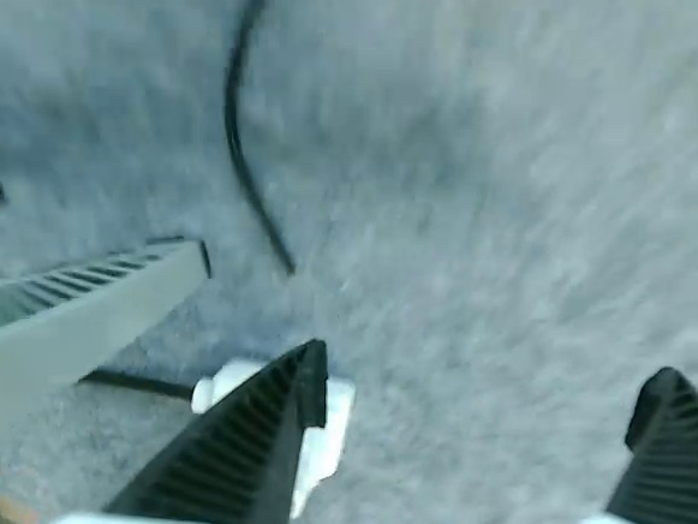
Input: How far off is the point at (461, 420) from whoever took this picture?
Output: It's about 20.0 cm away.
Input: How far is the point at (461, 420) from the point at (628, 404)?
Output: Roughly 6.0 cm.
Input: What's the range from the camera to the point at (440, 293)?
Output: I'd estimate 19.9 cm.
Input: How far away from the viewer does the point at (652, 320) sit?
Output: I'd say 19.2 cm.
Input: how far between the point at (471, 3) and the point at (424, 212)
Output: Just about 7.4 cm.
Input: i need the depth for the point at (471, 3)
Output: Depth: 18.8 cm.
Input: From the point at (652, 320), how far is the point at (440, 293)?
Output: My estimate is 7.6 cm.
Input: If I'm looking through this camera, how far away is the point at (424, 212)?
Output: Looks like 19.7 cm.
